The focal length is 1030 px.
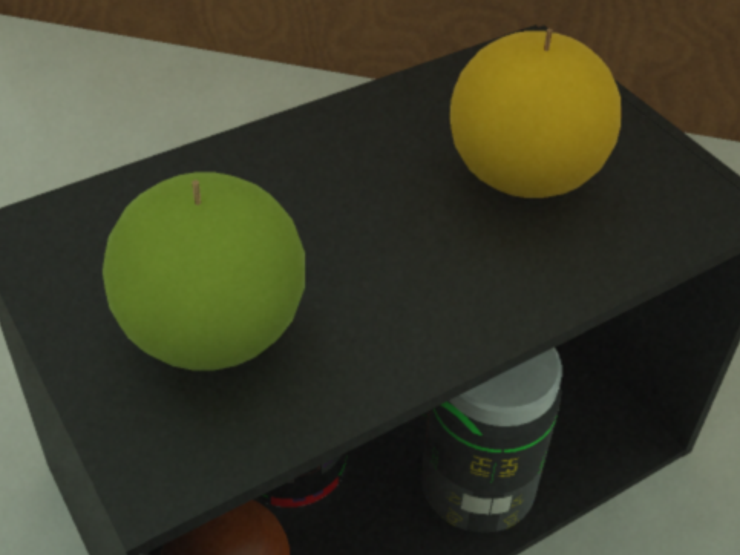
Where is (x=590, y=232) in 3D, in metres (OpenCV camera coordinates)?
(0.104, -0.021, 0.485)

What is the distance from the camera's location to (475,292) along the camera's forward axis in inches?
17.97

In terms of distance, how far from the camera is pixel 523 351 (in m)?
0.434

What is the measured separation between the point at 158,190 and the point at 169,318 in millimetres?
52

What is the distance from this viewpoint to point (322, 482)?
584 mm

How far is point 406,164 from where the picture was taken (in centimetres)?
51.5

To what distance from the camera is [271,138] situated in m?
0.526

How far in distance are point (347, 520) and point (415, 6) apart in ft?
1.441

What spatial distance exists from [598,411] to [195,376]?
0.319 meters

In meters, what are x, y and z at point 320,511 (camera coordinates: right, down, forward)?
(-0.028, 0.134, 0.596)

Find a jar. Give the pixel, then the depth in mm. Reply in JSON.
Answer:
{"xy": [492, 446], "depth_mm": 522}

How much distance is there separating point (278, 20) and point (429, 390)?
0.544m

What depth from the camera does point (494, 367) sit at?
1.403 ft

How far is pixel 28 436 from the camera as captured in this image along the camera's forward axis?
2.080ft

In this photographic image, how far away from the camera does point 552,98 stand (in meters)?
0.446
